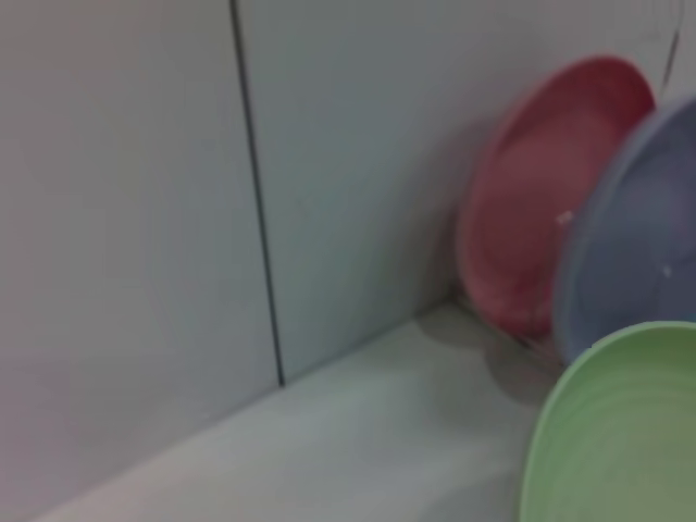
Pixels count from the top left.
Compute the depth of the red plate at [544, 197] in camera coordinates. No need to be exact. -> 0.47m.
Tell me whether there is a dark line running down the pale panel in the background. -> Yes, a thin dark line runs down the pale panel.
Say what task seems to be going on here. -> Possibly handling or racking dishes
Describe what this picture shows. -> A reddish dish and a bluish-grey dish stand on edge near a pale wall on a white surface, with a light green rounded dish in the lower right corner.
